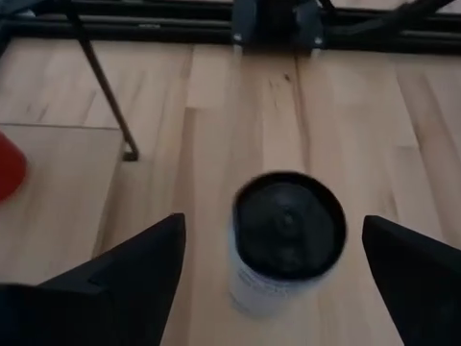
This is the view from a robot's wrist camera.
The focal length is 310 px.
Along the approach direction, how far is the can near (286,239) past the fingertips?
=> 2.6 cm
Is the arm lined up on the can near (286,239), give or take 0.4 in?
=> No
